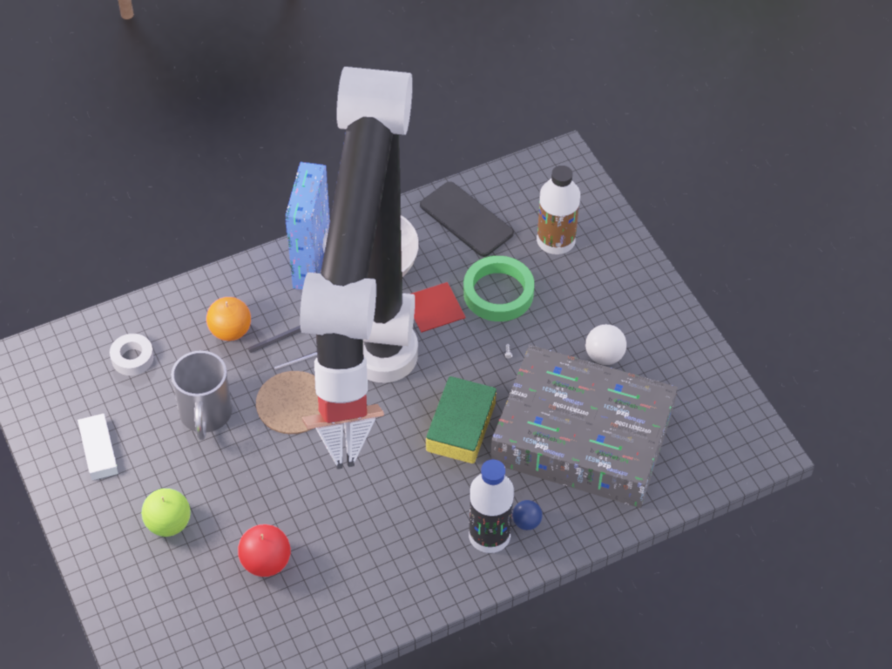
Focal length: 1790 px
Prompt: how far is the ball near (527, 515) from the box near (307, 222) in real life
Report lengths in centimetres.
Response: Somewhere around 51 cm.

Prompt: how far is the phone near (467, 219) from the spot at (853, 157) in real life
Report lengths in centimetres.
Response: Somewhere around 142 cm.

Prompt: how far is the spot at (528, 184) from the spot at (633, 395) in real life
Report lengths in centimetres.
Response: Somewhere around 45 cm.

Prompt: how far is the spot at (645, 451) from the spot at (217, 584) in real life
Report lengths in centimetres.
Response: Somewhere around 59 cm.

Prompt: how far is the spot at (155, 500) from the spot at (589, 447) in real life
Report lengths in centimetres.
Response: Somewhere around 58 cm.

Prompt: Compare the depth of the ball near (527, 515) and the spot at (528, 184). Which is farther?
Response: The spot at (528, 184) is the farther one.

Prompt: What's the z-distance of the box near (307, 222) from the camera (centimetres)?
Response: About 248 cm.

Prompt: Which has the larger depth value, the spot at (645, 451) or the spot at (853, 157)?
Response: The spot at (853, 157), it's more distant.

